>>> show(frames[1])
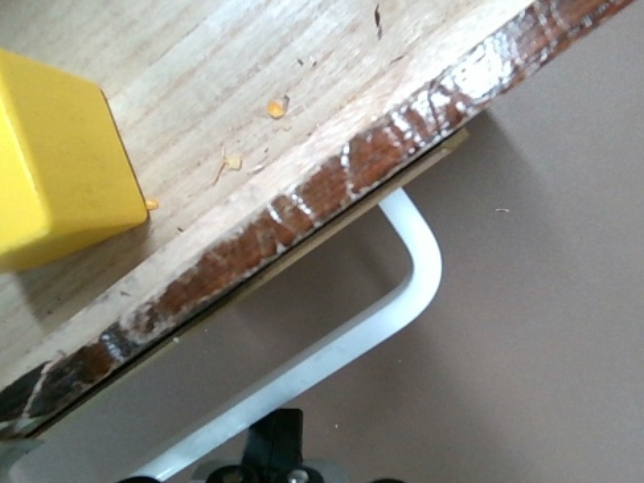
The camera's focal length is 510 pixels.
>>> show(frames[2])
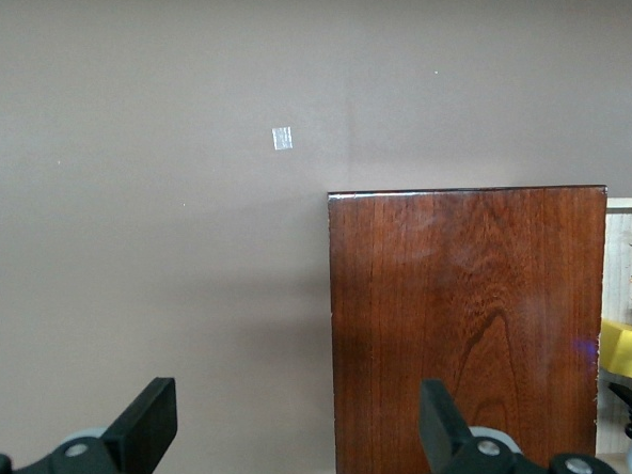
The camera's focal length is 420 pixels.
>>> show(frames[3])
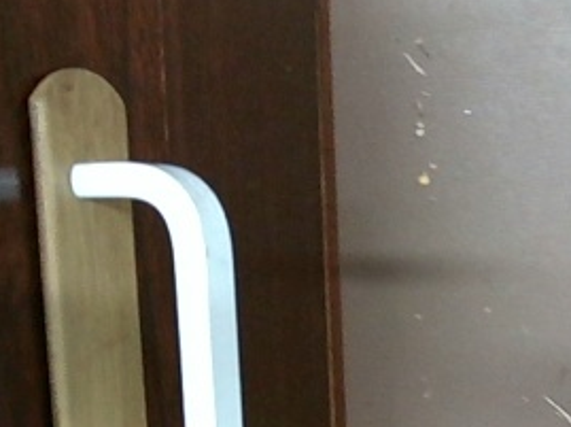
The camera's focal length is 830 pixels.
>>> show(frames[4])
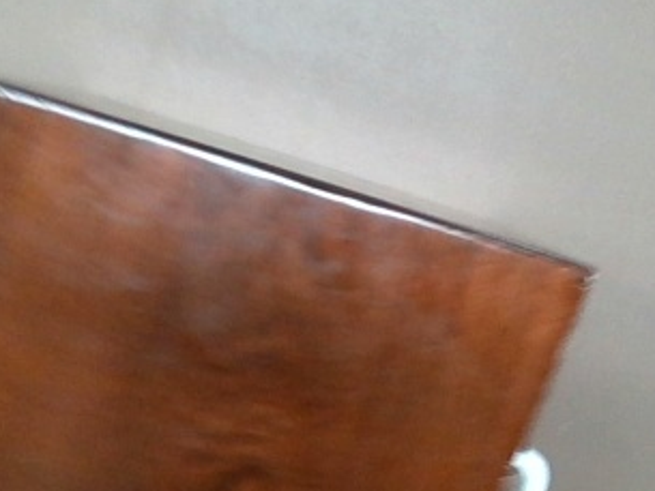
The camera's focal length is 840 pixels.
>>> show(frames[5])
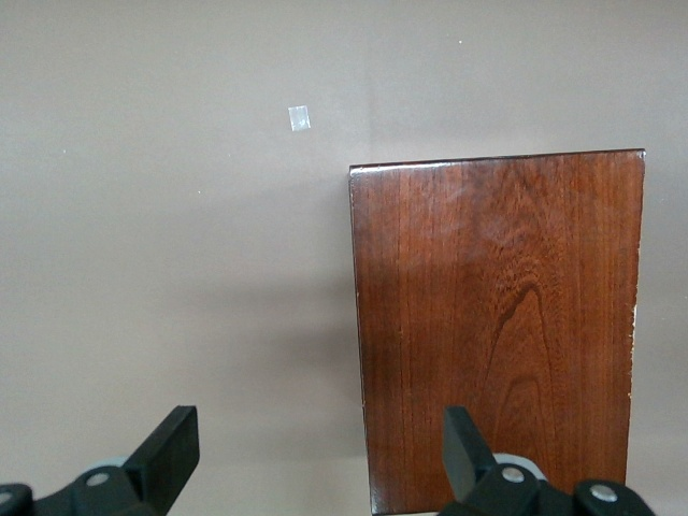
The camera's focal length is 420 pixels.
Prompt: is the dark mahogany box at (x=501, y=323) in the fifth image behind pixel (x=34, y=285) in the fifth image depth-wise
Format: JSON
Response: {"answer": false}

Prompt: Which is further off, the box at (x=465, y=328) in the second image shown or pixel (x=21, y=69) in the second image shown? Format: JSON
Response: {"answer": "pixel (x=21, y=69) in the second image shown"}

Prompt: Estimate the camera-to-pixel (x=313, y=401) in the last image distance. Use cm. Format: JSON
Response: {"answer_cm": 60.9}

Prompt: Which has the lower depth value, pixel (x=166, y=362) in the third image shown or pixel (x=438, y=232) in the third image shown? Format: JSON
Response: {"answer": "pixel (x=166, y=362) in the third image shown"}

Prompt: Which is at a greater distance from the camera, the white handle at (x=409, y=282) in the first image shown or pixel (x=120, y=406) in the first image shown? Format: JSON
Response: {"answer": "pixel (x=120, y=406) in the first image shown"}

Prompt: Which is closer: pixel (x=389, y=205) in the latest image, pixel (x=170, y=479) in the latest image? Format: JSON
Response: {"answer": "pixel (x=170, y=479) in the latest image"}

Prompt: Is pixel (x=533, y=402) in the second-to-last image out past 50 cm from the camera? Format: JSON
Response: {"answer": false}

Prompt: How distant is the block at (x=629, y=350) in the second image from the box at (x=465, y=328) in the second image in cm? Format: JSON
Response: {"answer_cm": 19.9}

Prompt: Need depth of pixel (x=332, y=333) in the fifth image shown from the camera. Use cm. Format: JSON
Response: {"answer_cm": 59.3}

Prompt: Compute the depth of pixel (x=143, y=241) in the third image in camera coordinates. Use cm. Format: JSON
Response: {"answer_cm": 20.2}

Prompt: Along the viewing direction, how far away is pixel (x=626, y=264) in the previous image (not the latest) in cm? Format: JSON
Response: {"answer_cm": 53.5}

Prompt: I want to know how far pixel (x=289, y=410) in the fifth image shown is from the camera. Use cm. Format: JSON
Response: {"answer_cm": 61.1}

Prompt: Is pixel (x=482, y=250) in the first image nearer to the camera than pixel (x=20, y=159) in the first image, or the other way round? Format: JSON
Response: {"answer": "pixel (x=20, y=159) in the first image"}

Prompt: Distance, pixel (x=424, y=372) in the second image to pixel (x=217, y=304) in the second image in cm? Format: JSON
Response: {"answer_cm": 32.2}

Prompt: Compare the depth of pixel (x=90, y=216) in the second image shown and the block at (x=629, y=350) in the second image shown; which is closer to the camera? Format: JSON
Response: {"answer": "block at (x=629, y=350) in the second image shown"}

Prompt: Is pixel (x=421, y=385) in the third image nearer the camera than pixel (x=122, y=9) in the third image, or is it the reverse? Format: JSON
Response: {"answer": "pixel (x=122, y=9) in the third image"}

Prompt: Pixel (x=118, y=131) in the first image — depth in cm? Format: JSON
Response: {"answer_cm": 17.0}

